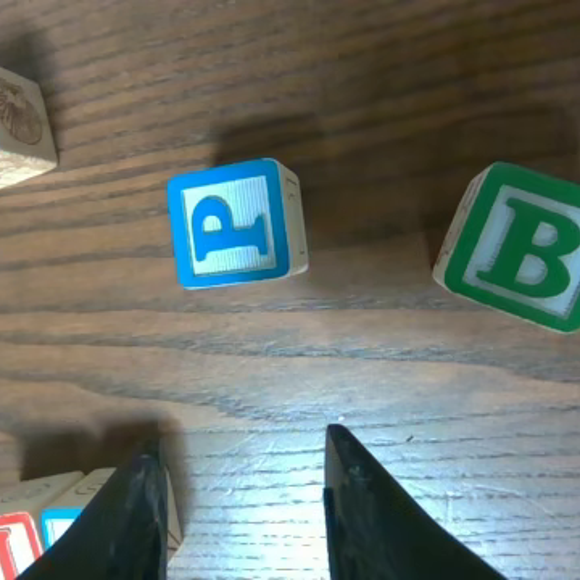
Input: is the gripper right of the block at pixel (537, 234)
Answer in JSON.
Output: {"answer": false}
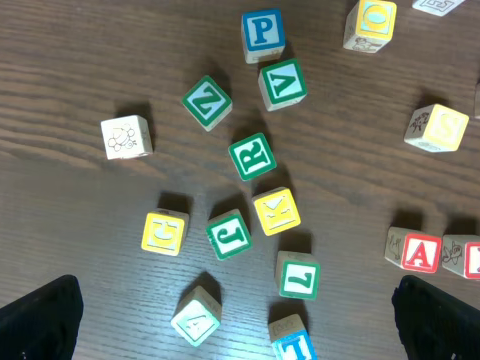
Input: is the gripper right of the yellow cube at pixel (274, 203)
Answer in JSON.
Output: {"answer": false}
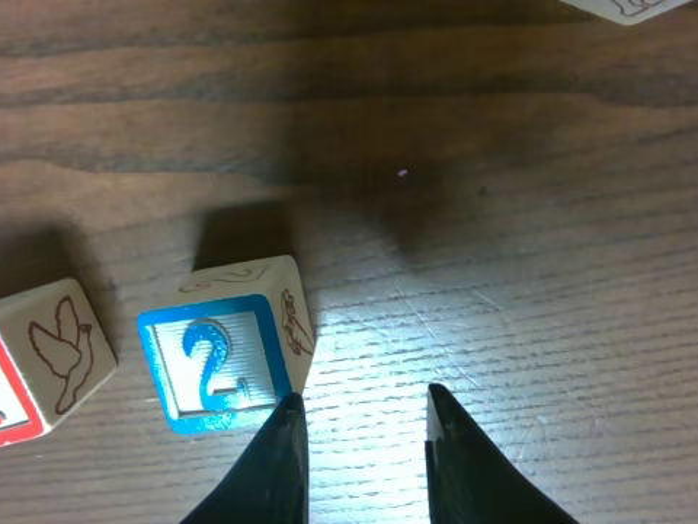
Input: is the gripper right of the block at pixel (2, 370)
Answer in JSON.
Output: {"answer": true}
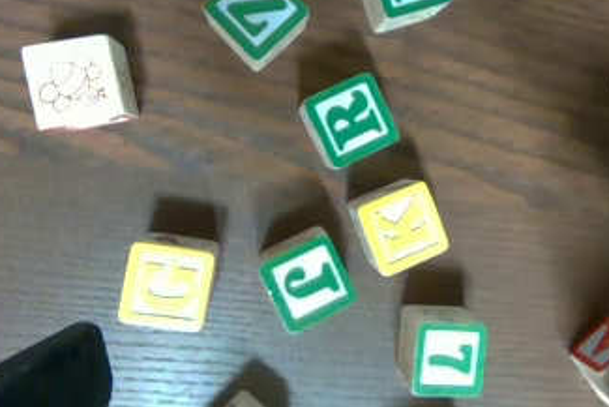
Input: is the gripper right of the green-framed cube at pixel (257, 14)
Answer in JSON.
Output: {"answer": true}
